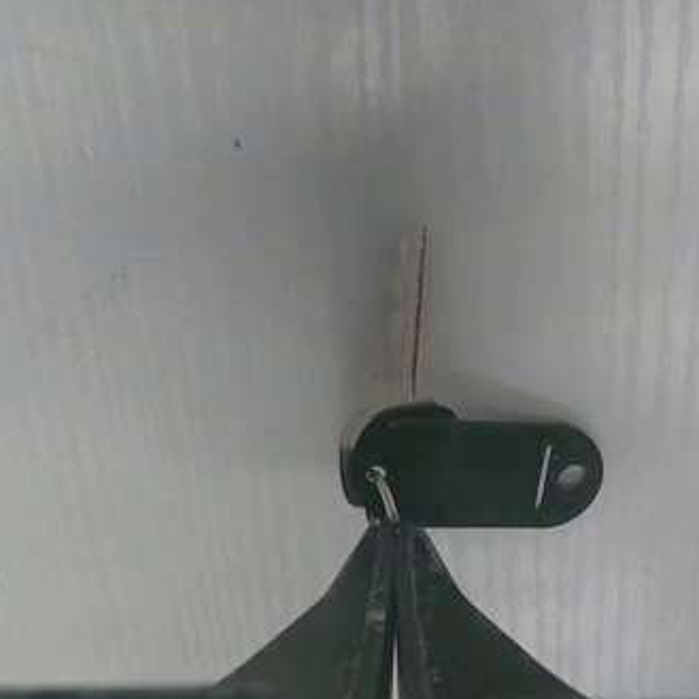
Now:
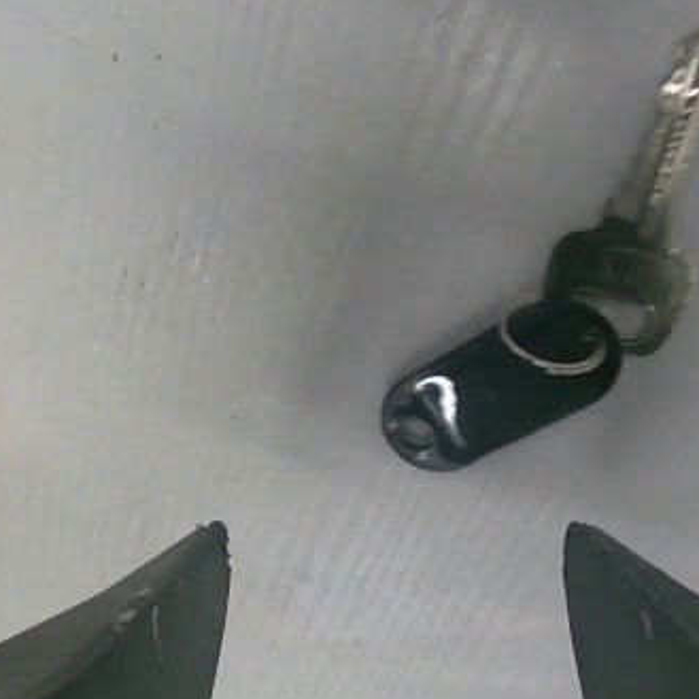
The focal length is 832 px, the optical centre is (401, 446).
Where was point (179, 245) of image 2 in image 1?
out of view
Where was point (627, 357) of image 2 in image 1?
moved
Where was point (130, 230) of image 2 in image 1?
out of view
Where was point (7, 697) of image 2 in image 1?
on the gripper
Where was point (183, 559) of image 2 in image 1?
on the gripper
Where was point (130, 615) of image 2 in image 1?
on the gripper
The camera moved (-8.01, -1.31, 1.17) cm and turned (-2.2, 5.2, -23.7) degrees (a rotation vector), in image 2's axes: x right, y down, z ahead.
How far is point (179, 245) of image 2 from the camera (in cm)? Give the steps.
Match in image 1: out of view, so can't triangulate
Estimated depth ≈ 15.9 cm
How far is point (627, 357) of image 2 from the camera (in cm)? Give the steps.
Match in image 1: it moved, so can't triangulate
Estimated depth ≈ 15.1 cm
